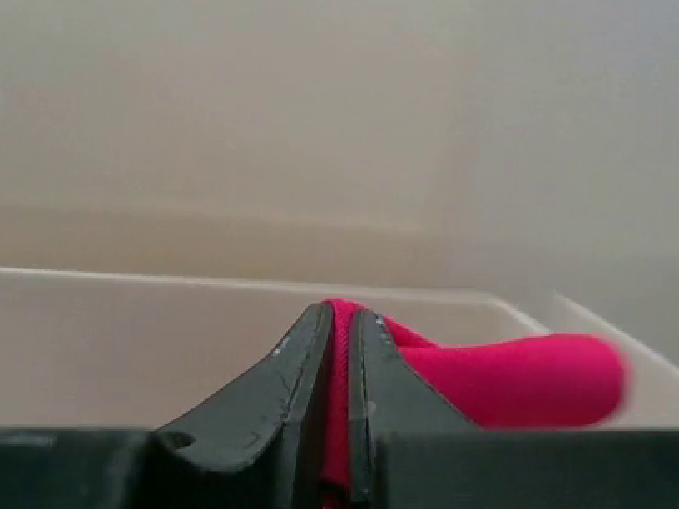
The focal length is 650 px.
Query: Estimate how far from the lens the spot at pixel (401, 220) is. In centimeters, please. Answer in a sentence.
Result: The depth is 56.2 centimetres.
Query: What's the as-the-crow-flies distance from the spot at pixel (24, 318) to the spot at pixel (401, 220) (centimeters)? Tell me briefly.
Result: roughly 29.9 centimetres
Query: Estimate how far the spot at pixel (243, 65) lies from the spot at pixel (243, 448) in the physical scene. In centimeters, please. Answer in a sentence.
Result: The distance is about 47.4 centimetres.
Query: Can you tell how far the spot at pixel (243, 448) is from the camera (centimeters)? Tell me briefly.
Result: Close to 7.3 centimetres.
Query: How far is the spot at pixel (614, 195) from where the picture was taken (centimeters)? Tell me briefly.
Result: Estimated at 58.2 centimetres.
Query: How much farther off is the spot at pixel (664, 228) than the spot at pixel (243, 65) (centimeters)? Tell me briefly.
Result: Approximately 8.5 centimetres.
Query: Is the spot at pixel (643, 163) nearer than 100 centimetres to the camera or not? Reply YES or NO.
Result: YES.
